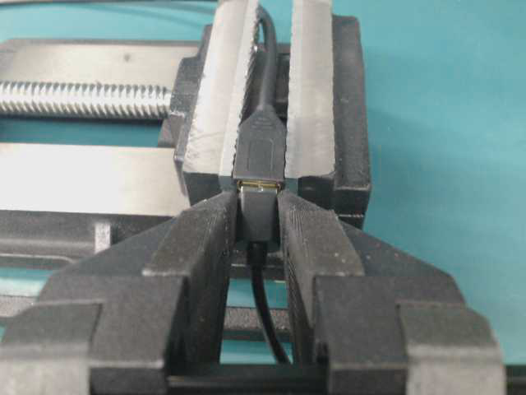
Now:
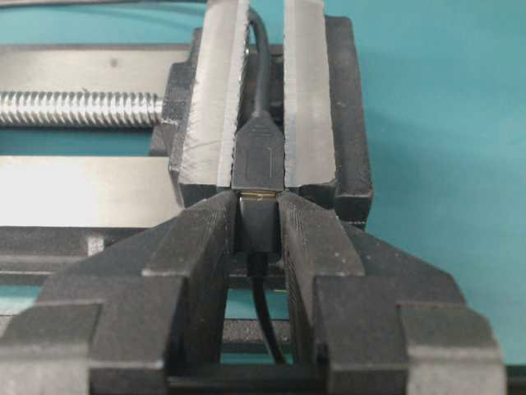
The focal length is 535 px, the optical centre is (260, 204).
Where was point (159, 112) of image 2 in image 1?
[167, 104]
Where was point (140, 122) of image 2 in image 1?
[150, 114]
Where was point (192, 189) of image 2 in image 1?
[195, 178]
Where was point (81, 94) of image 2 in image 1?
[94, 85]
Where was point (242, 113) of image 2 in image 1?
[247, 106]
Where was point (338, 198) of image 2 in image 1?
[336, 191]
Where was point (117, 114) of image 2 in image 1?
[127, 106]
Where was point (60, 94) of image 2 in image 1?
[73, 85]
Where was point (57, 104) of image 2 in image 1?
[70, 94]
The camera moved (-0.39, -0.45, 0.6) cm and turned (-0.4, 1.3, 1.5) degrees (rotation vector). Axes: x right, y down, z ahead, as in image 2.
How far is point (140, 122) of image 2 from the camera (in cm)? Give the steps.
In image 1: (150, 114)
Lens distortion: small
With the camera's turn undone = (150, 114) rotated by (0.4, -1.3, -1.5) degrees = (135, 113)
Disparity in y = 113 - 122 = -9 px, too small to triangulate
Depth ≈ 20.5 cm
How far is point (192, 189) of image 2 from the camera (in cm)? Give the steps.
In image 1: (195, 178)
Lens distortion: small
With the camera's turn undone = (195, 178) rotated by (0.4, -1.3, -1.5) degrees = (182, 176)
Disparity in y = 176 - 189 = -13 px
Pixels from centre = 176 - 204 = -28 px
Depth = (focal length * move down - pixels from centre * move ahead) / disparity = (535 * (-0.45) - (-28) * 0.6) / (-13) = (-240.75 - (-16.8)) / (-13) = -223.95 / (-13) = 17.2 cm
